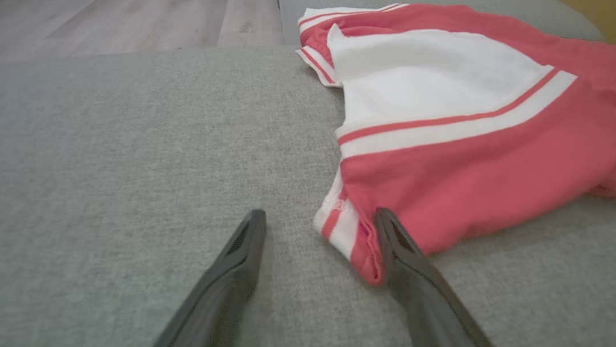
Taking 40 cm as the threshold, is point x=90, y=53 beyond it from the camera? yes
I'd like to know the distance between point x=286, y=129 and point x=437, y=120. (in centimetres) 7 cm
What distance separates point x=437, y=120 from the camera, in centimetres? 12 cm
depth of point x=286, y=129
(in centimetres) 14 cm
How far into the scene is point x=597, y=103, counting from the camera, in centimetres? 15 cm
